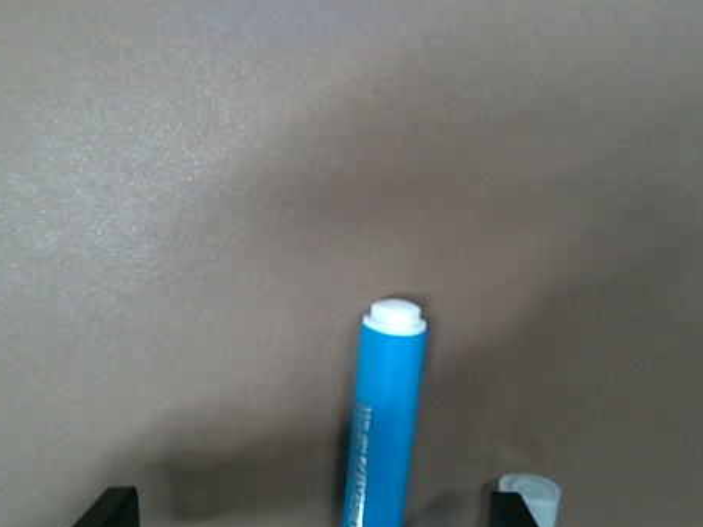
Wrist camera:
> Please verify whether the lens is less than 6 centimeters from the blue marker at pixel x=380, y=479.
no
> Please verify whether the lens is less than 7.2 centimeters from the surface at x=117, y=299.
no
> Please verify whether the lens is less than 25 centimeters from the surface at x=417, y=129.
yes
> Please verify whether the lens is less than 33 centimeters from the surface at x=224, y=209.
yes
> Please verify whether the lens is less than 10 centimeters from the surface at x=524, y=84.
no
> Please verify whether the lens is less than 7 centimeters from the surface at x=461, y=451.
no
